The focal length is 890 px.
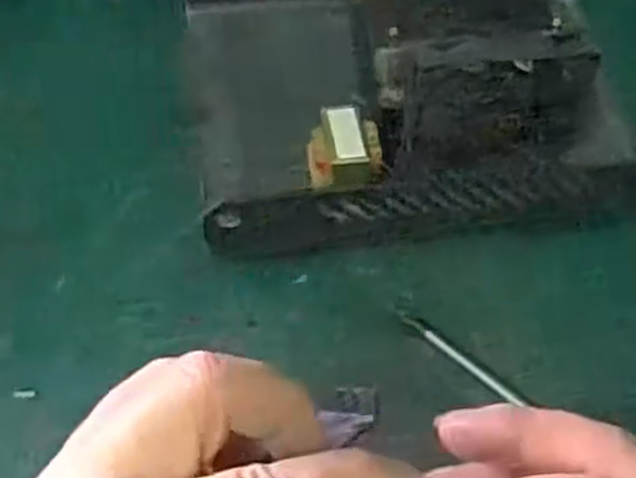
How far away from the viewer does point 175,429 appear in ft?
0.652

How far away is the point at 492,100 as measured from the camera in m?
0.421

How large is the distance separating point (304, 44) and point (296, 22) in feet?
0.041

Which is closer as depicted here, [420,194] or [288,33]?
[420,194]

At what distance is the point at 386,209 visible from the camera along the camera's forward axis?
1.393ft

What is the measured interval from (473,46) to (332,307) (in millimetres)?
135

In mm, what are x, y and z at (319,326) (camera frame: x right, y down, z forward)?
(1, 41, 411)

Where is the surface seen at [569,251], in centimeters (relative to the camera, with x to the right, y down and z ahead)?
(12.2, 0.6, 42.6)

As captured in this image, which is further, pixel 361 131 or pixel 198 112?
pixel 198 112

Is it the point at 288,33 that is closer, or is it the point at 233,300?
the point at 233,300

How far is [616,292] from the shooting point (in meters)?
0.416

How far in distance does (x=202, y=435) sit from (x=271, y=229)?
0.220 metres

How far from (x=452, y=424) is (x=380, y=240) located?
0.192m

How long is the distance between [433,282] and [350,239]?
0.044 meters

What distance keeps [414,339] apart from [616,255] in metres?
0.108

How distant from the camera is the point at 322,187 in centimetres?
42.1

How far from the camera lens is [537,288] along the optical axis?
16.50 inches

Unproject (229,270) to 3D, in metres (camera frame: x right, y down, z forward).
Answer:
(-0.040, 0.015, 0.410)

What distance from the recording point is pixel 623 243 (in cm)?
42.8

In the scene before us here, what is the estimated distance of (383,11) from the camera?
0.491 meters

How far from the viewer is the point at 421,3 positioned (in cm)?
48.9
